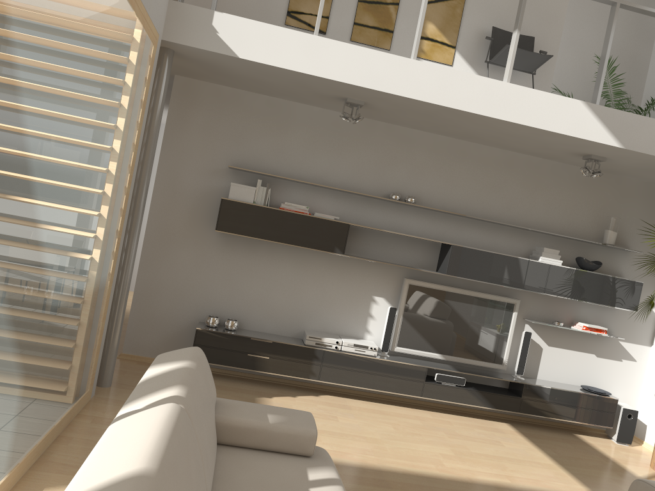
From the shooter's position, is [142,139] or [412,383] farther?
[412,383]

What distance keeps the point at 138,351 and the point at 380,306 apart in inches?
93.0

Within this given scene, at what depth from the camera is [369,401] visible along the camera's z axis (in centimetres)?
553

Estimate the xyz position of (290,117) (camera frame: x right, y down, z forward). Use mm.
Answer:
(-352, -1223, 5435)

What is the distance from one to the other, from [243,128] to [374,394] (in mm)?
2904

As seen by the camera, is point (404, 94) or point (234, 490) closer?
point (234, 490)

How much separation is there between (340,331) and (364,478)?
1998 millimetres

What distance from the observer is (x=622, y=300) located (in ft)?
18.6

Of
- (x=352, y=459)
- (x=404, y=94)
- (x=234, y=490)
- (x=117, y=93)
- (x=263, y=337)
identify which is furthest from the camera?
(x=263, y=337)

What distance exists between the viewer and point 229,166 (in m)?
5.19

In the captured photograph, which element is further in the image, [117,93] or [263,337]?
[263,337]

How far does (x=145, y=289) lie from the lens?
210 inches

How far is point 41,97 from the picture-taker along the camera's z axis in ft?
7.40

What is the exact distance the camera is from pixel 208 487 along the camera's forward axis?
2120 mm

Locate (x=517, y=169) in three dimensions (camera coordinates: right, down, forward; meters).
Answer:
(1.93, -0.78, 5.76)

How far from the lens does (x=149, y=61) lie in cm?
396

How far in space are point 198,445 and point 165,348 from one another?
3.50m

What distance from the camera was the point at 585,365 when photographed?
235 inches

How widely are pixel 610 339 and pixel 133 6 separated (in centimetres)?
547

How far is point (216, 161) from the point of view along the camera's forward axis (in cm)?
537

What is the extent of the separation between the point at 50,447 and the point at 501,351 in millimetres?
4162

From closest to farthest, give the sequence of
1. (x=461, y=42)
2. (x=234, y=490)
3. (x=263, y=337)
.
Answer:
1. (x=234, y=490)
2. (x=263, y=337)
3. (x=461, y=42)

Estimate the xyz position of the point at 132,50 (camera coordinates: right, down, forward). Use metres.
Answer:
(-1.19, -1.20, 3.47)
